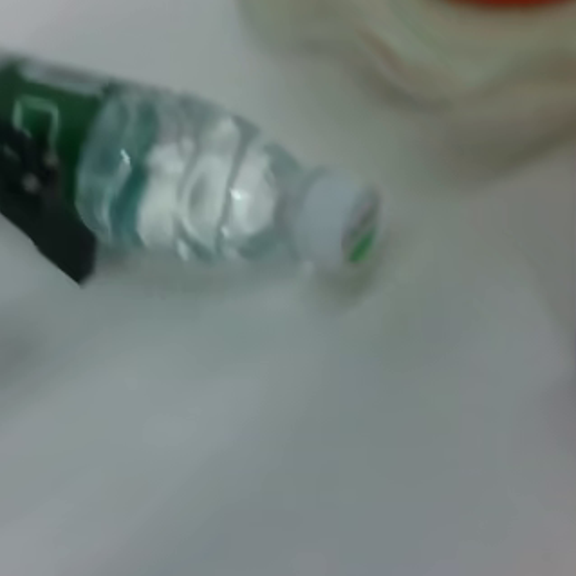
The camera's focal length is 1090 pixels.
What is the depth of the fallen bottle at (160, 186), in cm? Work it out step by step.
Real span: about 5.9 cm
Edge pixels: (145, 256), (181, 92)
Apparent span = sqrt((181 - 145)^2 + (256 - 92)^2) = 168 px
Distance = focal length * real span / apparent span = 1090 * 5.9 / 168 = 38.3 cm
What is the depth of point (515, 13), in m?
0.425
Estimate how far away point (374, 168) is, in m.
0.414
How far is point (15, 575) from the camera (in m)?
0.361
